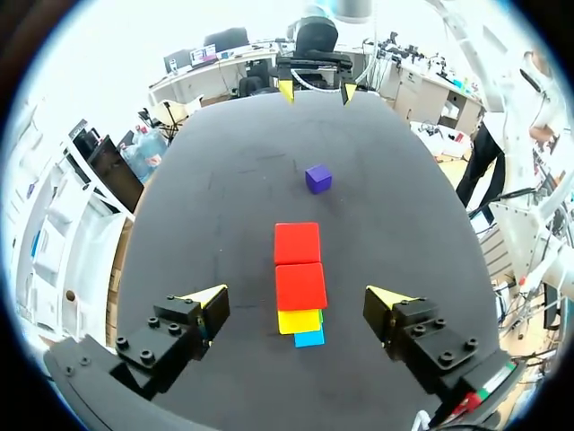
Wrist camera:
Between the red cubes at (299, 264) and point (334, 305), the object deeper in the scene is point (334, 305).
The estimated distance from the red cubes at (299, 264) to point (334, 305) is 5 in.
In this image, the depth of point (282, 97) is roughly 21 in.
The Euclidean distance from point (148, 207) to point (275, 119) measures 15 in.
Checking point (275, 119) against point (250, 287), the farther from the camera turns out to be point (275, 119).
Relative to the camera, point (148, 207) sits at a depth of 12 in.
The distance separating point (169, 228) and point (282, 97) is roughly 20 in.
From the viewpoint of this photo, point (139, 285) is 9 in away.
